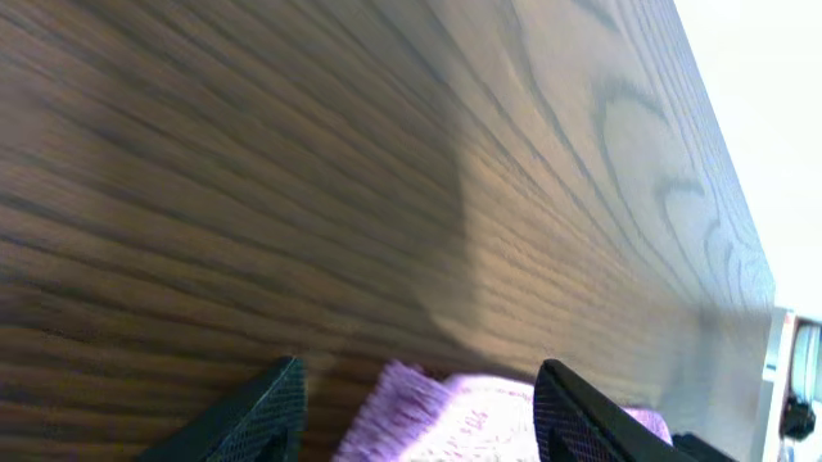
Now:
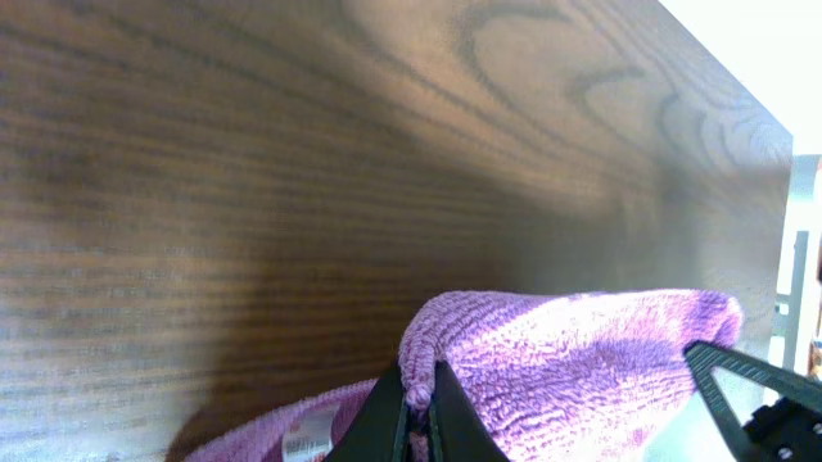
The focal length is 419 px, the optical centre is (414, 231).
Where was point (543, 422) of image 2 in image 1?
out of view
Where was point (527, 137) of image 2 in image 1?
[623, 228]
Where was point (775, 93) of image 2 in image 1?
[777, 242]
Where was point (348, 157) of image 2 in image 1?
[489, 199]
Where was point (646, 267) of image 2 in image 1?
[678, 393]
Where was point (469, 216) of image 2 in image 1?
[568, 300]
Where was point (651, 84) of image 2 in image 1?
[706, 205]
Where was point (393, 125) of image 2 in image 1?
[532, 176]
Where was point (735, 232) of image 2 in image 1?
[736, 371]
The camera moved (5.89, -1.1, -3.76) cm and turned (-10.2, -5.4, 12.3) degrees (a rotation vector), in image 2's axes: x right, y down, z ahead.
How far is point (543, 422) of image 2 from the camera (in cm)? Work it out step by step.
Match in image 1: out of view, so can't triangulate
Depth by eye ~ 15.0 cm
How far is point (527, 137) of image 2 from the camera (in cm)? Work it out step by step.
Match in image 1: (623, 228)
Lens distortion: small
Corrected for the turn = (623, 228) rotated by (10.2, 5.4, -12.3) degrees = (667, 98)
Parallax in x = 667 - 527 = 140 px
Pixels from centre = 667 - 414 = 253 px
Depth = (focal length * move right - pixels from centre * move ahead) / parallax = (419 * 5.89 - 253 * (-3.76)) / 140 = (2467.91 - (-951.28)) / 140 = 3419.19 / 140 = 24.4 cm
